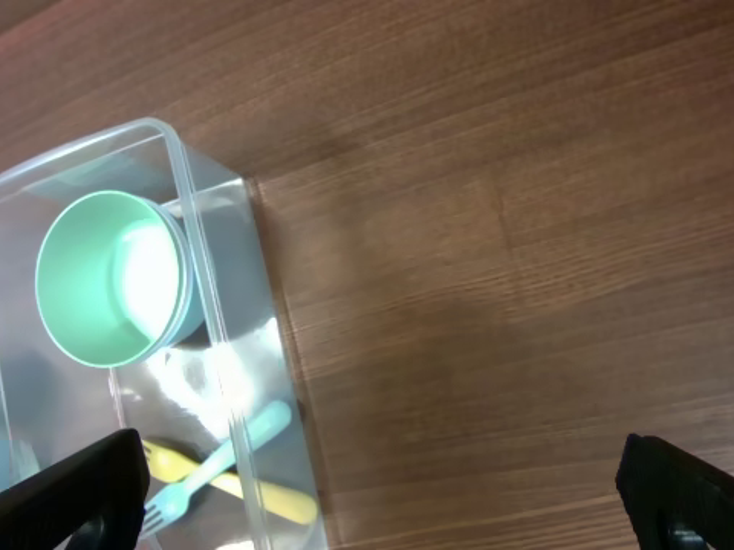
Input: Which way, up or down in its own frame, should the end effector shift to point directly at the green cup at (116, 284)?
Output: Move down.
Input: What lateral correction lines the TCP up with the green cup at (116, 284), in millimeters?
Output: 217 millimeters left.
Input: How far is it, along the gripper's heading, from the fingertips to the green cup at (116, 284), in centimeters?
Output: About 26.9 centimeters, forward only.
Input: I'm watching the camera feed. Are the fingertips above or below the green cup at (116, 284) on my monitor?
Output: The fingertips appear below the green cup at (116, 284) in the photo.
